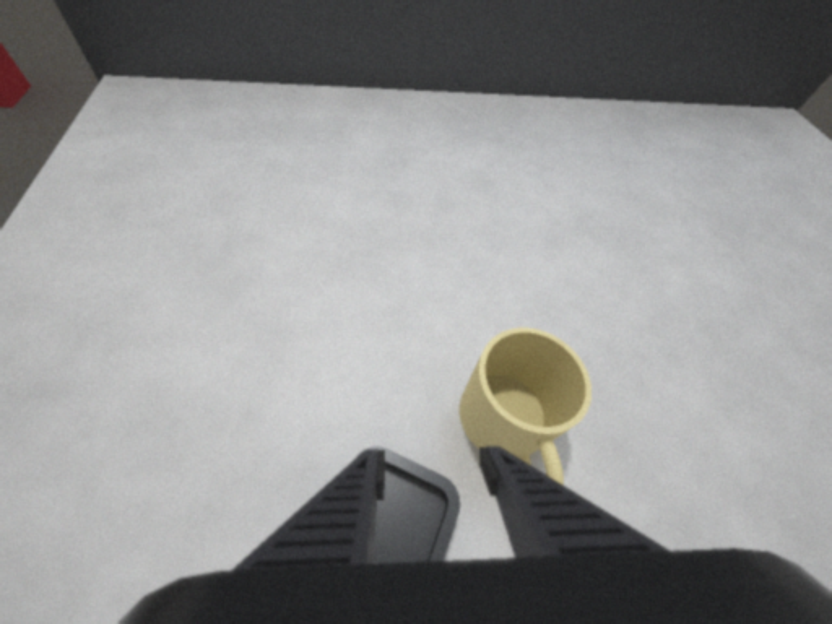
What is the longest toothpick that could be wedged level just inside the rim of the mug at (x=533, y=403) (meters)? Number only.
0.069
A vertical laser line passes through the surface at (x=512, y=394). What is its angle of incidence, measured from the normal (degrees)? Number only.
0
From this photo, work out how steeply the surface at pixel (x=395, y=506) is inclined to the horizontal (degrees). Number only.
0
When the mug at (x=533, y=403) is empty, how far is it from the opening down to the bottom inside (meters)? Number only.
0.073
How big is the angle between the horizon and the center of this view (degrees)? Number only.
56
